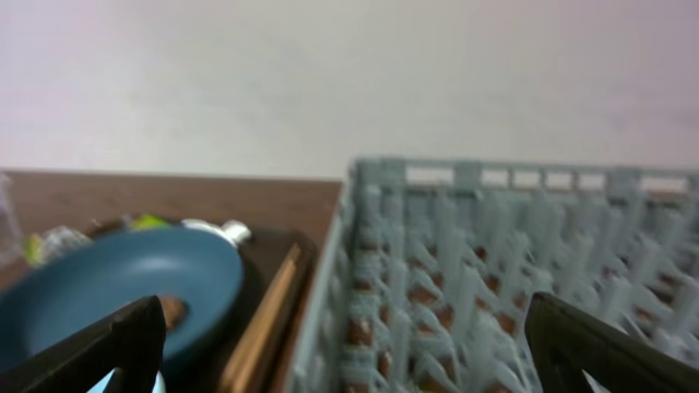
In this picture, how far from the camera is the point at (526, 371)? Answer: Roughly 27.3 cm from the viewpoint.
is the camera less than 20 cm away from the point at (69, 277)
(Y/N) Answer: N.
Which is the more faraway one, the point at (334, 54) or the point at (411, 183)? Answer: I think the point at (334, 54).
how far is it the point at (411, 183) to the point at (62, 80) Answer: approx 62.3 cm
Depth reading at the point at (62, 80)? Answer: Roughly 61.0 cm.
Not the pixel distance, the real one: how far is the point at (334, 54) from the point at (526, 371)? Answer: 47.9 cm or so.
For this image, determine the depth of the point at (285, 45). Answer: The depth is 55.3 cm.
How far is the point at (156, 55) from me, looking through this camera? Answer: 57.7 cm, roughly.
